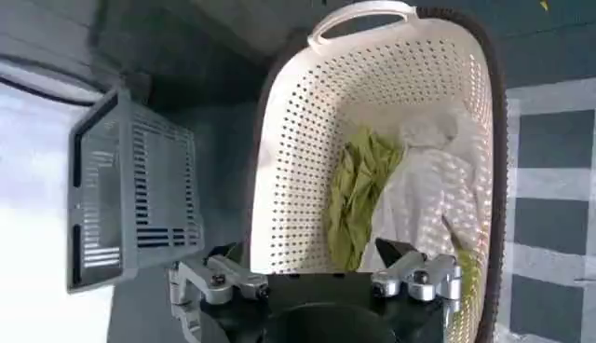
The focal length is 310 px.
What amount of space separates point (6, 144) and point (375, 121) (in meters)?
0.91

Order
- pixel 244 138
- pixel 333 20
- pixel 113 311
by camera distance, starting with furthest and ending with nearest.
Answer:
1. pixel 113 311
2. pixel 244 138
3. pixel 333 20

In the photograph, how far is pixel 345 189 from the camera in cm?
49.5

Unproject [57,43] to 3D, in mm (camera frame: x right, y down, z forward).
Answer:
(-403, -220, 510)

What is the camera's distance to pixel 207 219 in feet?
2.59

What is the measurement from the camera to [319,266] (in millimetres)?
521

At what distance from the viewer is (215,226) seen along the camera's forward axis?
76.7 centimetres

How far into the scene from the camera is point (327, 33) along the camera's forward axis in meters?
0.38

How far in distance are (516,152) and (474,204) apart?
0.415 ft

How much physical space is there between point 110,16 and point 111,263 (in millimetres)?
620

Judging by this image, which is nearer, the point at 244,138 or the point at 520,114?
the point at 520,114

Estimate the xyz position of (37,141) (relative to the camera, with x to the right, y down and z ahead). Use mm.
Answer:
(-696, -91, 813)

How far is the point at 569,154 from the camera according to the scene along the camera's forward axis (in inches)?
14.94

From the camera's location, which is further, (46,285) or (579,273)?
(46,285)

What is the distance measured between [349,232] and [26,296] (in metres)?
0.91

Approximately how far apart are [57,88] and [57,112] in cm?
10.8

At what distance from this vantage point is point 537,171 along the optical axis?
396 millimetres

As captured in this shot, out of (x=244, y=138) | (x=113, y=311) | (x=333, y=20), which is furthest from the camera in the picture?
(x=113, y=311)

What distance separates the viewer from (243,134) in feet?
2.39

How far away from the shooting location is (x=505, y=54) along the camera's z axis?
0.43 m

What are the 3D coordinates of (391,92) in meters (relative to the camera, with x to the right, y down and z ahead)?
(0.143, -0.127, 0.472)
